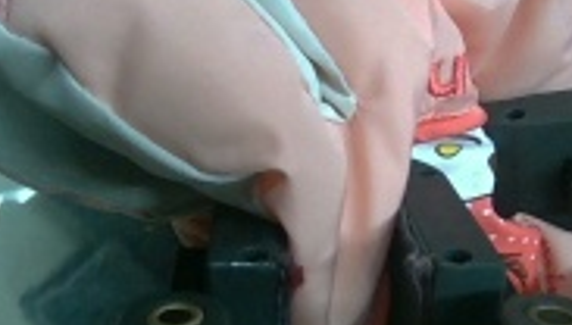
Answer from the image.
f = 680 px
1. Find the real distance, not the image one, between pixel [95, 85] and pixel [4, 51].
10 millimeters.
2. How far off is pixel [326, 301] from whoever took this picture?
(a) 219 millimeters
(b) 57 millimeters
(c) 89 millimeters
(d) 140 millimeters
c
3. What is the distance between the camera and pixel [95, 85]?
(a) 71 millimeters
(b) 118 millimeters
a
